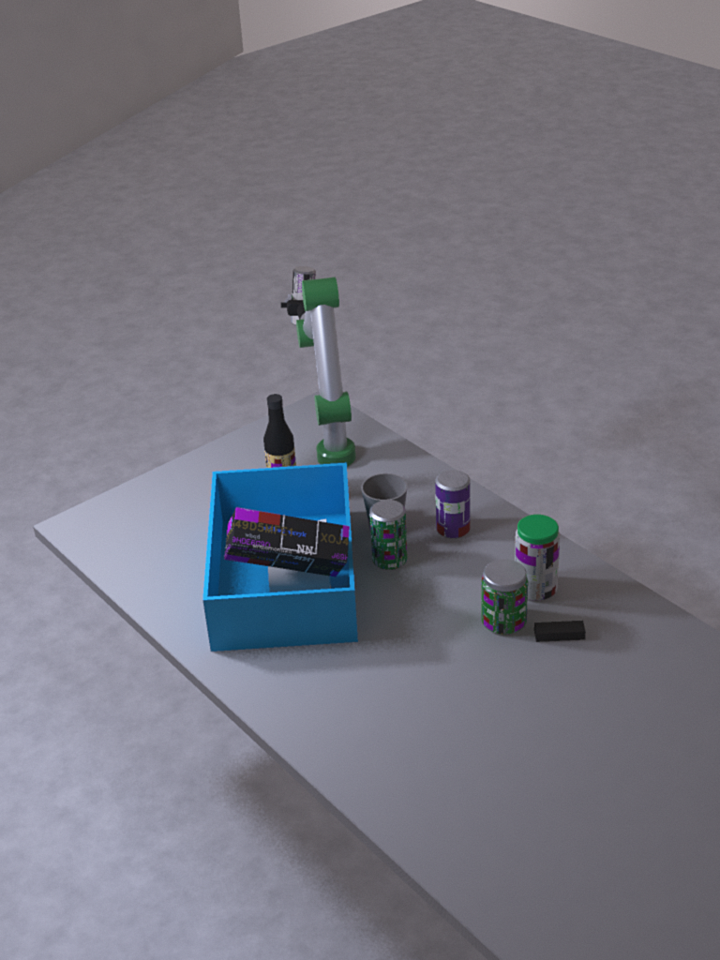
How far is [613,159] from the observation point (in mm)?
5930

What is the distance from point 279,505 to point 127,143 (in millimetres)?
4158

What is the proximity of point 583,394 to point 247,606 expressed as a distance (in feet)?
7.657

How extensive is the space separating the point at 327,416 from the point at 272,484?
203 mm

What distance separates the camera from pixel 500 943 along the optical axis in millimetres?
1860

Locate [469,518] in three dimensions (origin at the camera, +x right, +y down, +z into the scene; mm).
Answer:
(210, 75, 2583)

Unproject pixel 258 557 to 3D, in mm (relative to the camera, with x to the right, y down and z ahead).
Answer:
(-177, 134, 2337)

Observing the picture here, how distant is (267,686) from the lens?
228.9 centimetres

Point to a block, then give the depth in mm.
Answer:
(560, 631), 2337 mm

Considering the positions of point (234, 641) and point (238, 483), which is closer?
point (234, 641)

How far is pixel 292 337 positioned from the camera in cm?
479.0

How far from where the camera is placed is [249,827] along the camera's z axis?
300.8 centimetres

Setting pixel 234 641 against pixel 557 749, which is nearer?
pixel 557 749

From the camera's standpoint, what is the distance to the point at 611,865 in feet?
6.419

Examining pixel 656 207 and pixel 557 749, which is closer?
pixel 557 749

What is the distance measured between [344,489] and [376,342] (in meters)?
2.252

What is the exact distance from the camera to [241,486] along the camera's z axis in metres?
2.619

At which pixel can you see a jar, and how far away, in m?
(538, 554), 2.364 m

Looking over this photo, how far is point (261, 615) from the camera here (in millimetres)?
2323
